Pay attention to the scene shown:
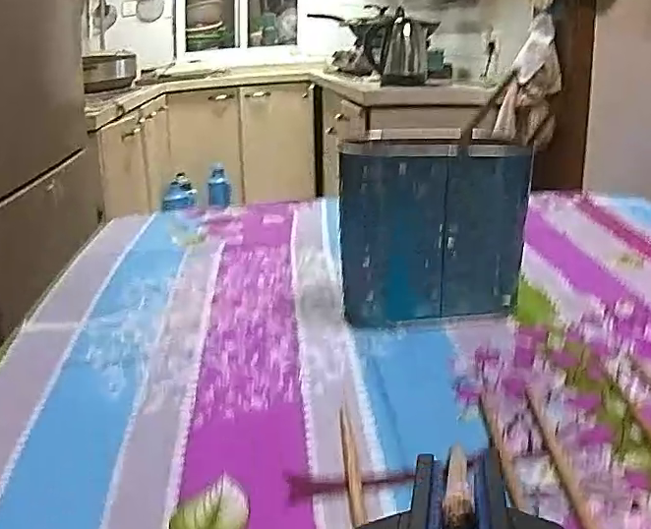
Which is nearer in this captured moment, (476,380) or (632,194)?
(476,380)

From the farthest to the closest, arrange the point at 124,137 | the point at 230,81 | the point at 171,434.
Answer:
the point at 230,81 > the point at 124,137 > the point at 171,434

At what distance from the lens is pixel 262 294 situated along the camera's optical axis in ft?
1.820

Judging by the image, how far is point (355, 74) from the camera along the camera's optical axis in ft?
7.871

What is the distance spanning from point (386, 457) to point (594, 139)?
1550 mm

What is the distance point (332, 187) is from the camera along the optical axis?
8.997 ft

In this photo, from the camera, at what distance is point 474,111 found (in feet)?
6.030

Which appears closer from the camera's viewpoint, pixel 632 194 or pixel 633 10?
pixel 633 10

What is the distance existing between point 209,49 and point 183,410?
3.554 m

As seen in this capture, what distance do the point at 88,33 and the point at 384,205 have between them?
3402 millimetres

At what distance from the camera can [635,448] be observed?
316mm

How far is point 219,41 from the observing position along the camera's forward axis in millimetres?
3573

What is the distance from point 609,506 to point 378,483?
0.417ft

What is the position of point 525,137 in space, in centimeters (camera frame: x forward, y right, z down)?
(168.6, 57.5, -38.3)

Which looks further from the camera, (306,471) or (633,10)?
(633,10)

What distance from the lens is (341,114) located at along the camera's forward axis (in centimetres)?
218.7

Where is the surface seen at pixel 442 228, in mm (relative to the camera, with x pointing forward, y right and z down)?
(451, 87, -27)

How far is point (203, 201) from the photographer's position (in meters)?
3.291

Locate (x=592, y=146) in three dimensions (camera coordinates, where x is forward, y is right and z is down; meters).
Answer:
(1.616, 0.761, -0.355)

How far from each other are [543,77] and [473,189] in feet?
4.471

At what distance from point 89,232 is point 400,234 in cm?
106.9

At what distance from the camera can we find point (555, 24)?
1.582m

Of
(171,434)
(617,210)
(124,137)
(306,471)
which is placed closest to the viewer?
(306,471)
